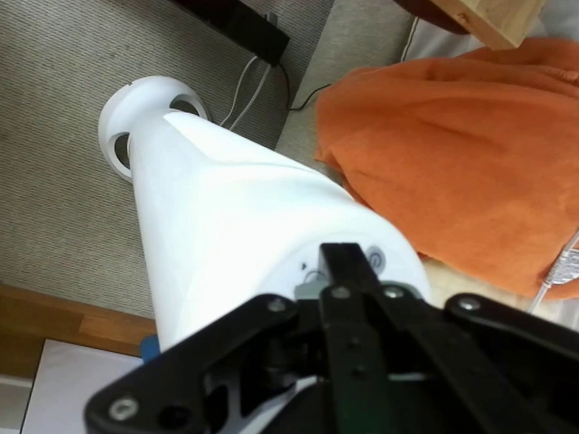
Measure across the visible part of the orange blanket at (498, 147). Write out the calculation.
Real size ≈ 27.3 cm
Edge pixels: (415, 61), (577, 229)
Size in the image = sqrt((577 - 415)^2 + (229 - 61)^2) = 233 px
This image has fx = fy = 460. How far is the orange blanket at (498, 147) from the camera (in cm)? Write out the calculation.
Depth = focal length * real size / size in the image = 460 * 27.3 / 233 = 53.9 cm
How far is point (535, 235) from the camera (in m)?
0.50
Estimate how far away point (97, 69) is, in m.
0.99
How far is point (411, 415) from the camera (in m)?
0.09
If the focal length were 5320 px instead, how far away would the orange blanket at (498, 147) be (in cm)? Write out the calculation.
Depth = focal length * real size / size in the image = 5320 * 27.3 / 233 = 623.3 cm
